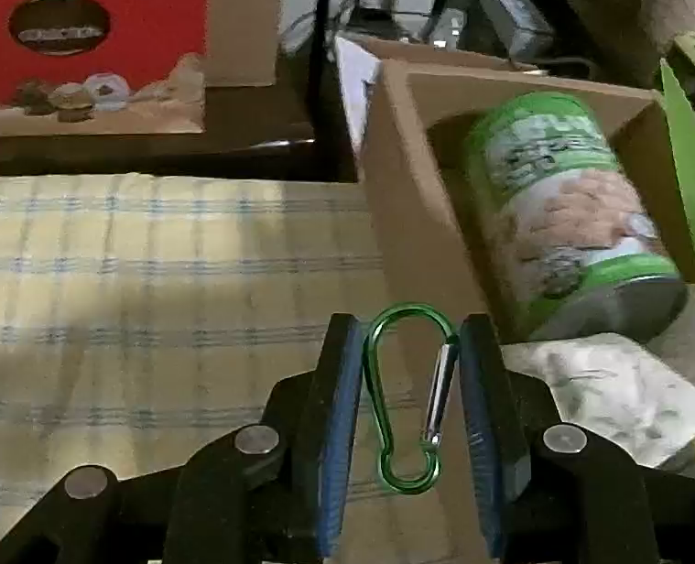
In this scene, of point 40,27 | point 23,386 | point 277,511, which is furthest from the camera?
point 40,27

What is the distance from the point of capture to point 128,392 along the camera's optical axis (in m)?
0.276

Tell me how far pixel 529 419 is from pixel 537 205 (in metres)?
0.237

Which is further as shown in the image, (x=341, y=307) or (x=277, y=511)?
(x=341, y=307)

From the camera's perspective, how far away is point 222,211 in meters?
0.359

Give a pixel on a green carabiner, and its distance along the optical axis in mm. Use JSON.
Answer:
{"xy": [403, 395], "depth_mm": 312}

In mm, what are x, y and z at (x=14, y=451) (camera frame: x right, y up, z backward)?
(-167, -91, -239)

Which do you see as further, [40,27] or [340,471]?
[40,27]

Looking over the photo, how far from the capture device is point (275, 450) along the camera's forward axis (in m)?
0.084

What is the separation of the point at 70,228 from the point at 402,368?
21.9cm

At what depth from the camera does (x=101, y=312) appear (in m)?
0.297

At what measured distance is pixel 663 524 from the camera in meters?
0.067

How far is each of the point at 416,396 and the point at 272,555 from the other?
0.796ft

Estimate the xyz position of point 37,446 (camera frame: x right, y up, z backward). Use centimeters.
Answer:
(-15.5, -8.7, -24.5)

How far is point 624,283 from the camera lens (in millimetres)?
262

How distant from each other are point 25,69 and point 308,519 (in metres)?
0.631

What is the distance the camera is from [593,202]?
289mm

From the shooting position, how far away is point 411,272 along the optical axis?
315 millimetres

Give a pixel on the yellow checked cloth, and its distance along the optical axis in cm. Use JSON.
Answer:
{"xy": [46, 313], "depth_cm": 28.7}
